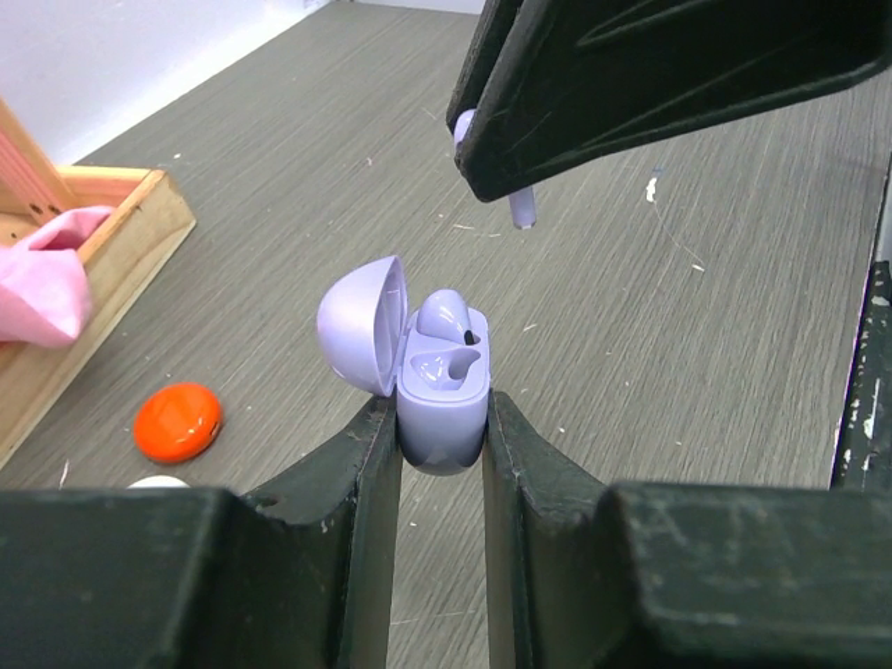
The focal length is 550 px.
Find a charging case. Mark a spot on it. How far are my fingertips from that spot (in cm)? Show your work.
Where the fingertips would meet: pixel (437, 398), depth: about 14.9 cm
Charging case: pixel (372, 344), depth: about 11.0 cm
Ahead = object depth - fingertip depth = 11.0 - 14.9 = -3.9 cm
Right of the fingertips: about -1.2 cm
Down from the fingertips: about -1.5 cm
Straight-line distance = sqrt(ahead^2 + right^2 + down^2) = sqrt((-3.9)^2 + (-1.2)^2 + (-1.5)^2) = 4.3 cm
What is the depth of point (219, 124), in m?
0.587
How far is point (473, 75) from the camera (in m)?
0.123
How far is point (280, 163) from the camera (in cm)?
51.7
